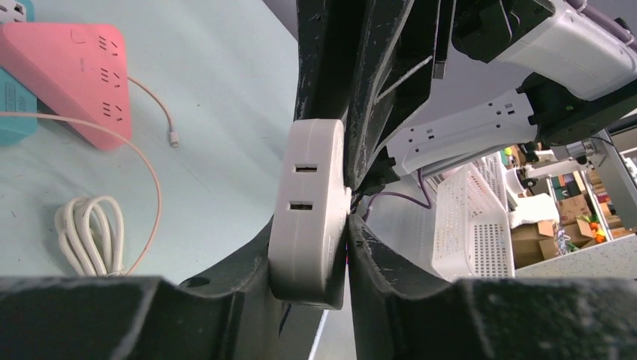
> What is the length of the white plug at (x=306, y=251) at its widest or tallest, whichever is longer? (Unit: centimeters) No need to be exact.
approximately 6 centimeters
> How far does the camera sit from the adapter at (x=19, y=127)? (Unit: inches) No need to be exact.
approximately 11 inches
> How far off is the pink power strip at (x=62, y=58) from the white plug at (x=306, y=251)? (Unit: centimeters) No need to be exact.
approximately 35 centimeters
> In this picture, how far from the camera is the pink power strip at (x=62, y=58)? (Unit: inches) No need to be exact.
approximately 12 inches
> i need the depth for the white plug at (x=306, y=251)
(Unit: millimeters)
approximately 100 millimeters
